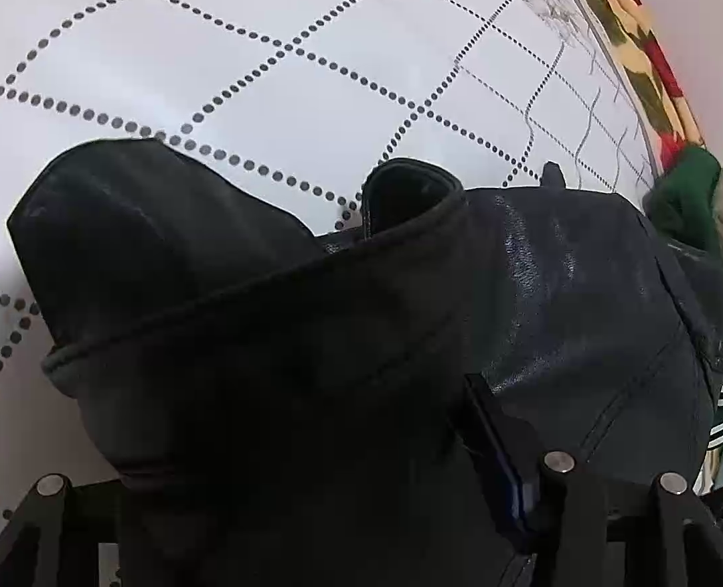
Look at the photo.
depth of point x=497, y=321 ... 14.9 cm
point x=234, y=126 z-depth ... 12.0 cm
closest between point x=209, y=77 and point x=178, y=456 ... Point x=178, y=456
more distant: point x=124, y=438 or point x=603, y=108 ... Point x=603, y=108
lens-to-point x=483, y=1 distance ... 22.4 cm
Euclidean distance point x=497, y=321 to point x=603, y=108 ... 31.1 cm
